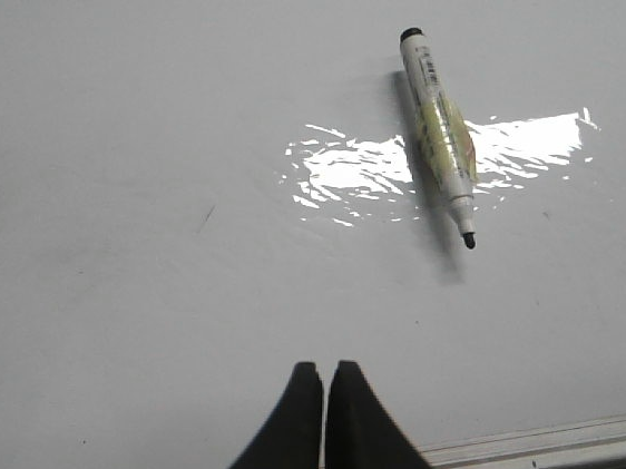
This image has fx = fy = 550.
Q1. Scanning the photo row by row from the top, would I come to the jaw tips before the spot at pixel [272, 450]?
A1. yes

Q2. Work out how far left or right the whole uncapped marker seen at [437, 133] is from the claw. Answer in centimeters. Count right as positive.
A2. +6

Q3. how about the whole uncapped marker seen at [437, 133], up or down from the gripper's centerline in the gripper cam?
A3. up

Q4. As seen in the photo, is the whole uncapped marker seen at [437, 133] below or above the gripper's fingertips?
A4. above

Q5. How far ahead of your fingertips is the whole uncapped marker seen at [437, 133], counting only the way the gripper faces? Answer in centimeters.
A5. 19

